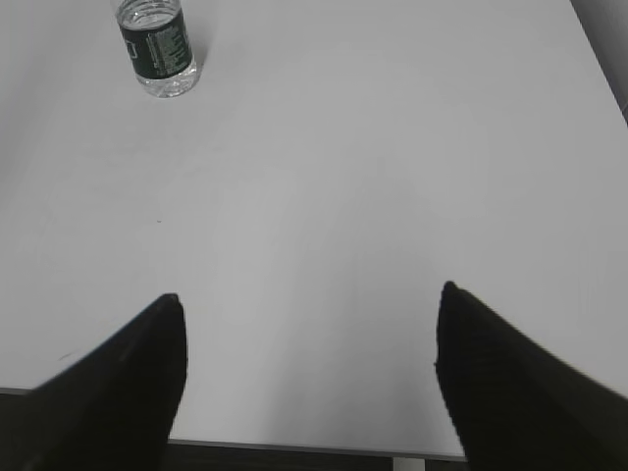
Query: teleop check: sideways distance from claw to the bottle at pixel (x=151, y=25)? A rough figure will do.
Result: Left: 13 cm
Query: Report the distance the bottle at pixel (x=151, y=25) lies ahead of the fingertips along the gripper's heading. A rough figure will do.
Result: 34 cm
Query: How much do I need to move up or down, in my own frame, to center the gripper on the bottle at pixel (x=151, y=25)? A rough figure will do.
Result: Up: 5 cm
